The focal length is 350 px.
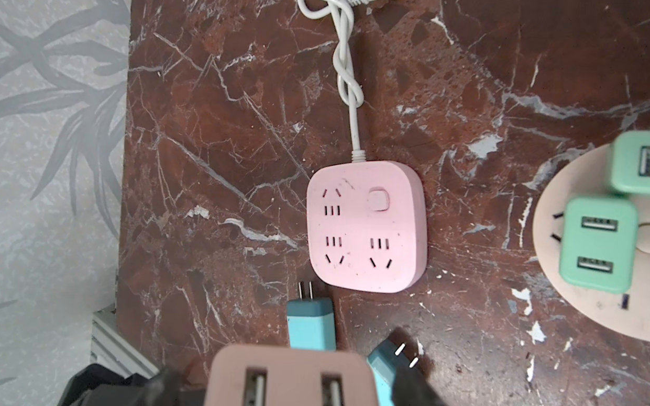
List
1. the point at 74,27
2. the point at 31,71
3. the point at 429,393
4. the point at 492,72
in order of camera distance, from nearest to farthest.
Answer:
1. the point at 429,393
2. the point at 492,72
3. the point at 31,71
4. the point at 74,27

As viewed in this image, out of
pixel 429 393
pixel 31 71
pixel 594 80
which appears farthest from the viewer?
pixel 31 71

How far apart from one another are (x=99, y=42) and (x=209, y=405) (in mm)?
699

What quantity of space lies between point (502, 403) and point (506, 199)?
0.136 metres

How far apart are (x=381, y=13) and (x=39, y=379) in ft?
2.520

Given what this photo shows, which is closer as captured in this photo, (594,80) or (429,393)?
(429,393)

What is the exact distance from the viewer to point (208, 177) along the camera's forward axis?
446 millimetres

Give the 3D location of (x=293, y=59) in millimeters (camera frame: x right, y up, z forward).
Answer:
(-35, 141, 363)

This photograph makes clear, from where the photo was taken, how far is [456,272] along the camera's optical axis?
29.0cm

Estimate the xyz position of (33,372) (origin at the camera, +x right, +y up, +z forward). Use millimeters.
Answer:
(-513, -279, 579)

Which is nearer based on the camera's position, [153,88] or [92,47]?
[153,88]

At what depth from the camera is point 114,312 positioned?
1.975 feet

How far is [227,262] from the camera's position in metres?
0.433

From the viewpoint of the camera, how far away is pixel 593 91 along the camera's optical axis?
24.0 cm

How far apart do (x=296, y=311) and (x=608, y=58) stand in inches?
11.40

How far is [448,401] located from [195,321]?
1.059ft

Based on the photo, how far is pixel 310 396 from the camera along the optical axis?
85 mm

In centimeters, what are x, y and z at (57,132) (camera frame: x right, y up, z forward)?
(-45.7, 11.3, 54.6)

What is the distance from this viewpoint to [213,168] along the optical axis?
0.440m

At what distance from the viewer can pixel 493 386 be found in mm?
281

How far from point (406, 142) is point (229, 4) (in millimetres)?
281

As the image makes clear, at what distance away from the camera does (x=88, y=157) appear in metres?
0.594
